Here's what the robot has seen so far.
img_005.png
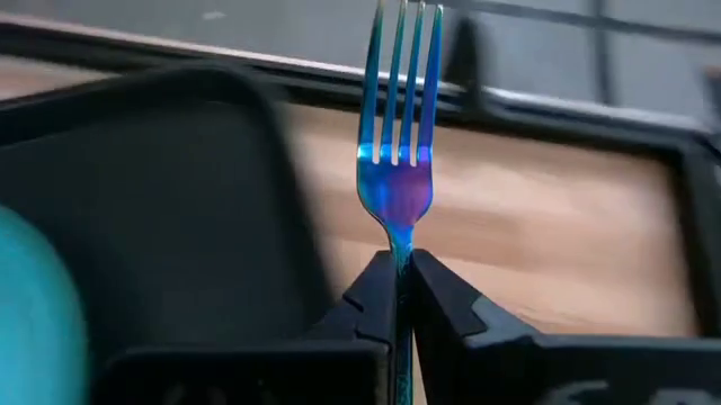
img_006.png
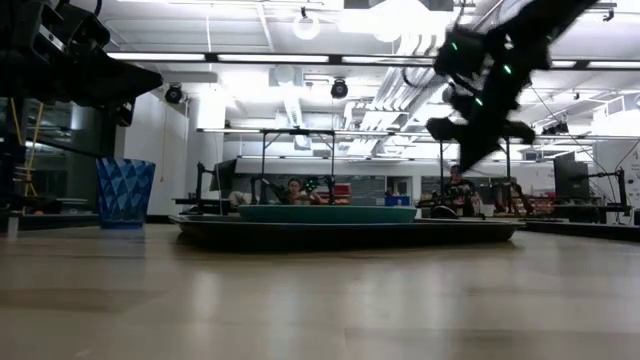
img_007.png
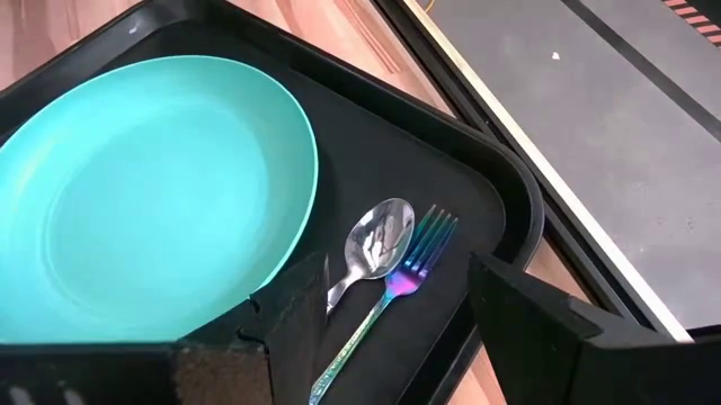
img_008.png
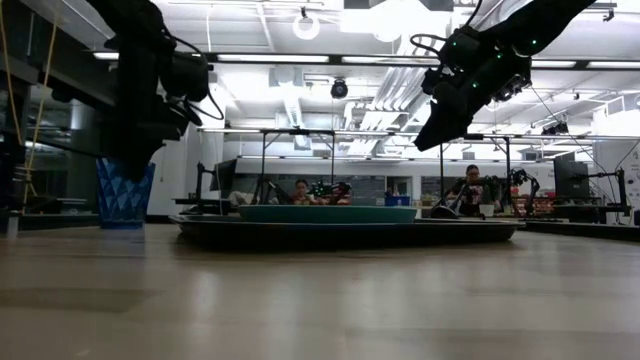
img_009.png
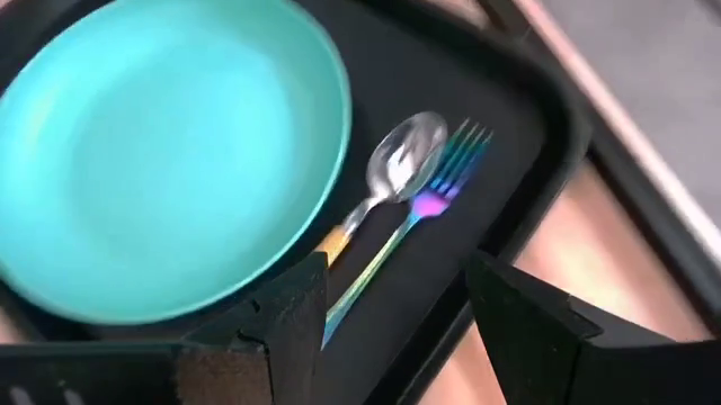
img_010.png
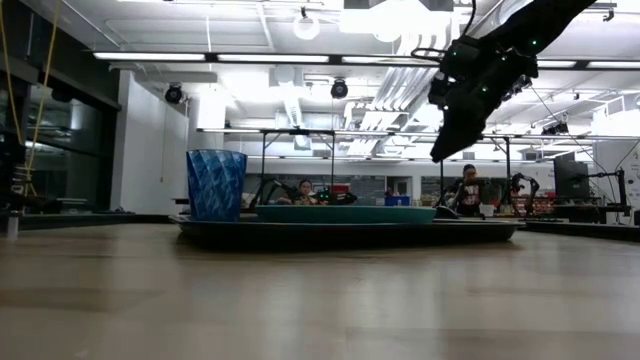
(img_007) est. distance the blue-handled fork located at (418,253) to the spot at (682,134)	179 cm
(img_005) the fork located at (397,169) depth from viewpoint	11 cm
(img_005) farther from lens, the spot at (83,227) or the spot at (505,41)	the spot at (505,41)
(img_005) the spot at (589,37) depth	139 cm
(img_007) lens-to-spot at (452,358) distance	22 cm
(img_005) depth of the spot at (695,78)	135 cm
